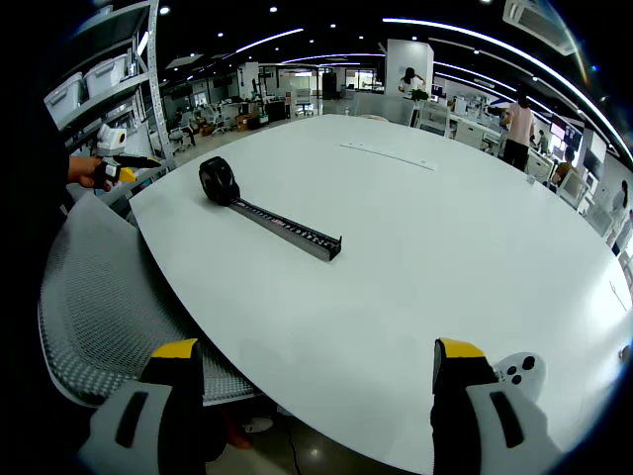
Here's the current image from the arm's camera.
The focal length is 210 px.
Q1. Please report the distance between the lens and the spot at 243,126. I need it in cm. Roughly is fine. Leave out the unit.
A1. 398

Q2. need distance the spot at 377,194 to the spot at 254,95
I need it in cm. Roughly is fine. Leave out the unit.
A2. 590

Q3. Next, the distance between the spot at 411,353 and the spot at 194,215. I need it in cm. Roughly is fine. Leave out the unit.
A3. 41

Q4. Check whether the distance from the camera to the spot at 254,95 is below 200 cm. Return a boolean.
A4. False

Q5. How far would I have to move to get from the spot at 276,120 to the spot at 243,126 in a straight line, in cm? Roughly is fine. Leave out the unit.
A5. 91

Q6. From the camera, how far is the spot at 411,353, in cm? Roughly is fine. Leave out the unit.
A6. 17

